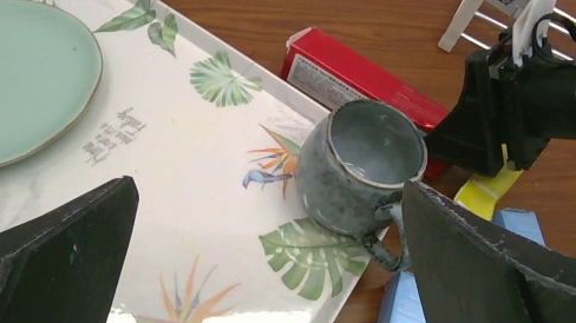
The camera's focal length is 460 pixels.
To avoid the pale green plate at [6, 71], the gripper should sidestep right.
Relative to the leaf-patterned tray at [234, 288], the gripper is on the right.
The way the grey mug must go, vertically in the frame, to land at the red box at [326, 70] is up.
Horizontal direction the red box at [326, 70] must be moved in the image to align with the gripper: left.
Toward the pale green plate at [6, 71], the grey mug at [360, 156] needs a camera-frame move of 31.4 centimeters to the left, 7.5 centimeters up and 0.1 centimeters forward.
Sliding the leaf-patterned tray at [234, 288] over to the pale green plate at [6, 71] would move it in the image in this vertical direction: up.
